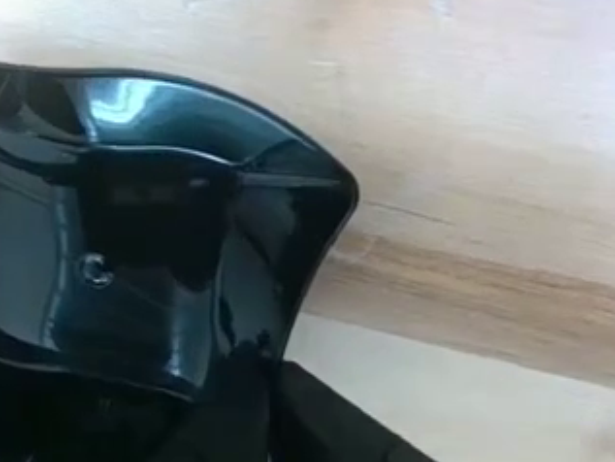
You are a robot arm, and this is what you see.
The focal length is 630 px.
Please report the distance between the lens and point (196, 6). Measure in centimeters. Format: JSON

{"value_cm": 11.7}

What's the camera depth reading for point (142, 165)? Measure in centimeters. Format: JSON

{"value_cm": 10.3}

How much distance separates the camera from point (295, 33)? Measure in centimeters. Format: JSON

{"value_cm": 11.8}

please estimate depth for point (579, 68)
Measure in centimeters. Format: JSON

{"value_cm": 11.7}

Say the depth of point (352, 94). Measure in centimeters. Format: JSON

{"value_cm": 12.0}

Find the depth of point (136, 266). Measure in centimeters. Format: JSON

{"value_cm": 11.0}

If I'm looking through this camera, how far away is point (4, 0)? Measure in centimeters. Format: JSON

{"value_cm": 11.8}

